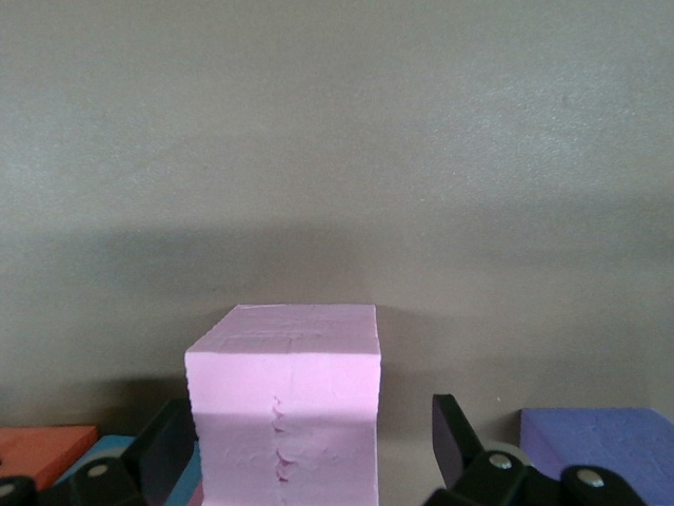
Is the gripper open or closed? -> The gripper is open, with its two black fingers spread apart.
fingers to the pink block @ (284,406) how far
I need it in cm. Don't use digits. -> Three centimetres.
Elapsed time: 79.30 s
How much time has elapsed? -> The elapsed time is 79.30 s.
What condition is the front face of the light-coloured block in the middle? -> Dented and creased
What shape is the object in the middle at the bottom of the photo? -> It is a rectangular block with flat faces and straight edges.
